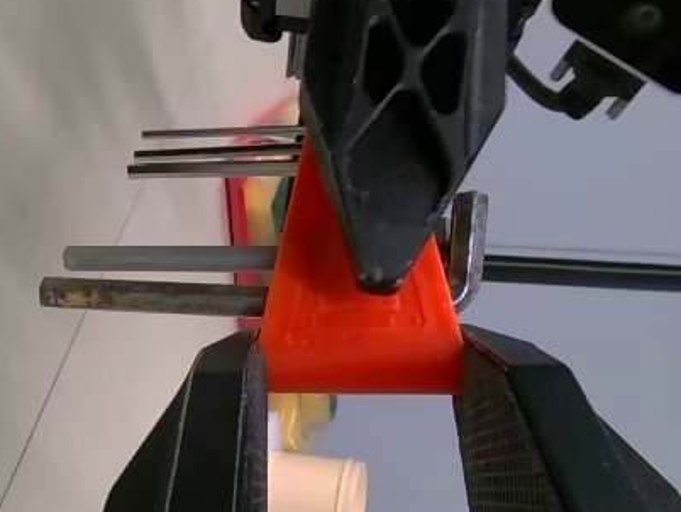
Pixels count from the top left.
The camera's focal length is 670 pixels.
Prompt: In this picture, how far from the camera is pixel column 12, row 90? Answer in a sentence.
Response: It's 21.4 cm away.

Prompt: Can you measure pixel column 155, row 461 to pixel column 456, row 177? Answer in a sentence.
Response: I get 5.1 cm.

Prompt: Which of these is closer to the viewer: pixel column 336, row 2 or pixel column 44, row 434? Answer in a sentence.
Response: Pixel column 336, row 2 is closest.

